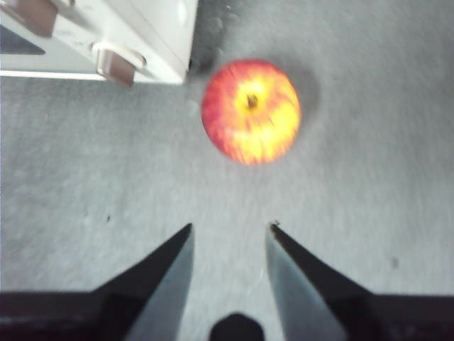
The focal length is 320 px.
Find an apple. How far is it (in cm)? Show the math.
Position in the image: (251, 113)
Endpoints: (241, 59), (260, 163)
Span in pixels = √((260 - 241)² + (163 - 59)²) = 106 px
True span ≈ 7.6 cm
Depth = focal length · true span / span in pixels = 320 · 7.6 / 106 = 22.9 cm
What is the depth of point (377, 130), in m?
0.261
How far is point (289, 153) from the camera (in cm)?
27.4
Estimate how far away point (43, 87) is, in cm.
33.9
